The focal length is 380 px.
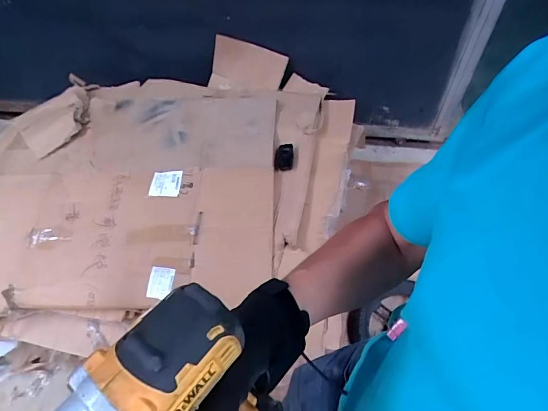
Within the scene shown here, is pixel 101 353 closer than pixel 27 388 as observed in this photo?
Yes

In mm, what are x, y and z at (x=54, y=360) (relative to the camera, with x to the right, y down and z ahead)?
(-730, 516, 1255)

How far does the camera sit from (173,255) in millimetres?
1150

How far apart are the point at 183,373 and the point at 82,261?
108.1 cm

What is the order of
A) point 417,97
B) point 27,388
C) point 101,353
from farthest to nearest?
point 417,97
point 27,388
point 101,353

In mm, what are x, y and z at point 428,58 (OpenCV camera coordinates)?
(636, -606, 1552)

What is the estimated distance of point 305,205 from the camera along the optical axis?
1.24 m

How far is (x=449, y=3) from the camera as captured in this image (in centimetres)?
137.9

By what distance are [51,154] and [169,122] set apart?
449 millimetres

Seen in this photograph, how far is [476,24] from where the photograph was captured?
54.00 inches

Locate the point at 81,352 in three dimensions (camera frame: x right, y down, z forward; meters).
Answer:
(-0.587, 0.447, 1.146)

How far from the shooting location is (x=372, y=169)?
1.76 metres

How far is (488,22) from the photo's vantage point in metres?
1.37

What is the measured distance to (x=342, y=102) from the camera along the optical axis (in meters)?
1.53

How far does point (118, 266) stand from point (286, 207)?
55.2cm

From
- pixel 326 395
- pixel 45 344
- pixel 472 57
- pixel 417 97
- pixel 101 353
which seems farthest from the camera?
pixel 417 97

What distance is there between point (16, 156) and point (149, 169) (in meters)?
0.53

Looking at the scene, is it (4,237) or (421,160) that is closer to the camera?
(4,237)

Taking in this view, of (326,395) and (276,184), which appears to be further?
(276,184)

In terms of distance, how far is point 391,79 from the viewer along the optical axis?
5.209ft

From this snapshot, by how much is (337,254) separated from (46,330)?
115.4cm

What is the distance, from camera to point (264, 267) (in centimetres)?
110.4

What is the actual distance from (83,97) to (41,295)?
869 millimetres
